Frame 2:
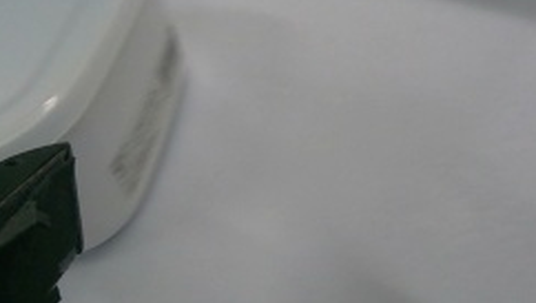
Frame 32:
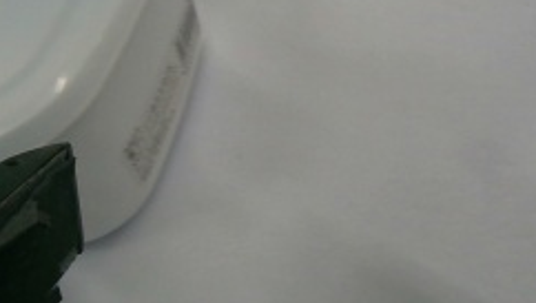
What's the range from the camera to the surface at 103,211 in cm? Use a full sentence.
The z-distance from the camera to the surface at 103,211 is 14.7cm.
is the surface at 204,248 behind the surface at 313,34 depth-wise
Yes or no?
no
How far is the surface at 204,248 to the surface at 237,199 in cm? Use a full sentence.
Measured in 3D, the distance from the surface at 204,248 to the surface at 237,199 is 1.9cm.
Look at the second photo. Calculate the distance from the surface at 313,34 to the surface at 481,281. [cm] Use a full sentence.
The distance of the surface at 313,34 from the surface at 481,281 is about 10.8cm.
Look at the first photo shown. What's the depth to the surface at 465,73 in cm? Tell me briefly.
The scene depth at the surface at 465,73 is 18.8cm.
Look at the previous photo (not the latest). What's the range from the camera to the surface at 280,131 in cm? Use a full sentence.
Looking through the camera, the surface at 280,131 is about 18.6cm away.
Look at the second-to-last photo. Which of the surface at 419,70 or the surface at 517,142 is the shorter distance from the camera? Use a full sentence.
Between the surface at 419,70 and the surface at 517,142, the one more in the foreground is the surface at 517,142.
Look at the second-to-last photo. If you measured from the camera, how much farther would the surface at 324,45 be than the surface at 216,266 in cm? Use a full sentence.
The depth of the surface at 324,45 minus the depth of the surface at 216,266 comes out to 5.3cm.
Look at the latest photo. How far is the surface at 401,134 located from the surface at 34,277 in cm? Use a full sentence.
In the real scene, the surface at 401,134 and the surface at 34,277 are separated by 12.1cm, point to point.
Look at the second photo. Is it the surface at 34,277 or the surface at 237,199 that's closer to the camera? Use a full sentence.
The surface at 34,277 and the surface at 237,199 differ in depth, and the closer of them is the surface at 34,277.
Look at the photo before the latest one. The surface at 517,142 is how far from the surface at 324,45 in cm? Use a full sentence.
In the real scene, the surface at 324,45 and the surface at 517,142 are separated by 8.7cm, point to point.
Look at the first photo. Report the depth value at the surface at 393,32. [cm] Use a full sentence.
Along the camera's viewing axis, the surface at 393,32 is 20.8cm out.
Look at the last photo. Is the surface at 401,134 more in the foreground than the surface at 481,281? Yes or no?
no
